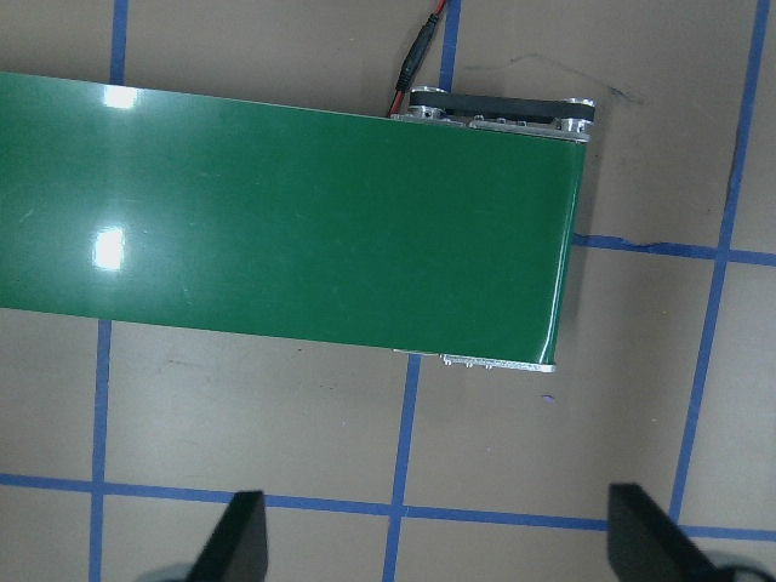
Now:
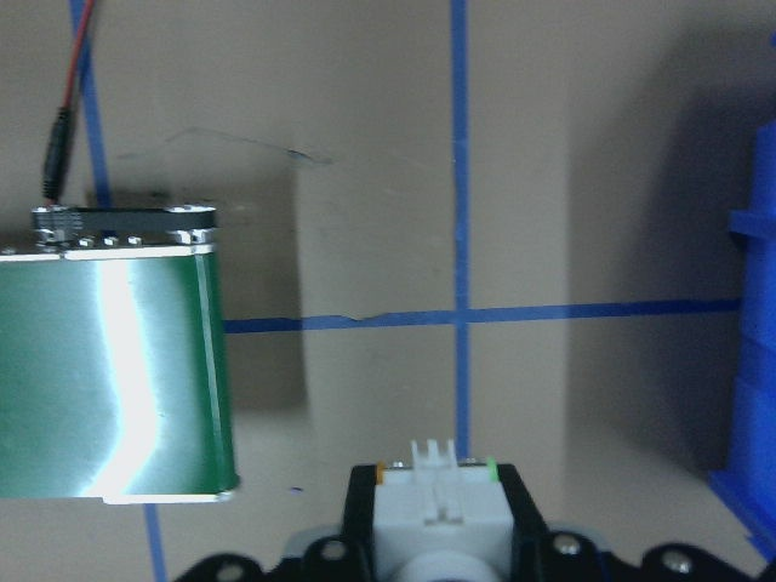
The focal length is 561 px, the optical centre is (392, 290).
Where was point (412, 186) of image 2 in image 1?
[704, 134]
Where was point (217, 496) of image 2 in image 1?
[540, 368]
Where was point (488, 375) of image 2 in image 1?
[734, 311]
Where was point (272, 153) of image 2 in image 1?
[596, 87]
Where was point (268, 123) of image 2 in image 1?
[599, 61]
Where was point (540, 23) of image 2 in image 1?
out of view
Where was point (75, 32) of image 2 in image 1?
out of view
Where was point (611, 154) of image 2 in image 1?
out of view
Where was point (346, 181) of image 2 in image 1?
[652, 121]
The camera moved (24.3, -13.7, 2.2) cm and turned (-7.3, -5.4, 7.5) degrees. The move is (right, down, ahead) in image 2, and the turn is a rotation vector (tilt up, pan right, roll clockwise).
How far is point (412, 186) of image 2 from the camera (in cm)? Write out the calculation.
Match in image 1: (704, 134)
Lens distortion: small
Without the rotation = (704, 134) rotated by (7.3, 5.4, -7.5) degrees = (765, -7)
Disparity in x = 765 - 412 = 353 px
Pixels from centre = 765 - 392 = 373 px
Depth = (focal length * move right - pixels from centre * move ahead) / disparity = (561 * 24.3 - 373 * 2.2) / 353 = (13632.3 - 820.6) / 353 = 12811.7 / 353 = 36.3 cm
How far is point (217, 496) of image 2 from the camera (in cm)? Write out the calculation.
Match in image 1: (540, 368)
Lens distortion: small
Without the rotation = (540, 368) rotated by (7.3, 5.4, -7.5) degrees = (601, 274)
Disparity in x = 601 - 217 = 384 px
Pixels from centre = 601 - 392 = 209 px
Depth = (focal length * move right - pixels from centre * move ahead) / disparity = (561 * 24.3 - 209 * 2.2) / 384 = (13632.3 - 459.8) / 384 = 13172.5 / 384 = 34.3 cm
